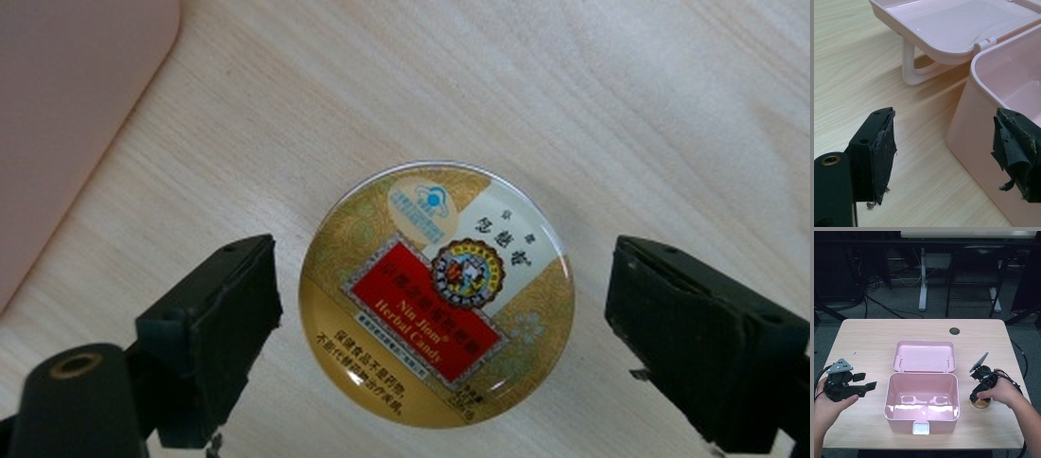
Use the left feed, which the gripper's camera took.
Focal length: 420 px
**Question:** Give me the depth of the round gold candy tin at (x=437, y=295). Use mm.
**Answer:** Around 104 mm.

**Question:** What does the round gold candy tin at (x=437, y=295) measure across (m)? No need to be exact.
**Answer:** Around 0.07 m.

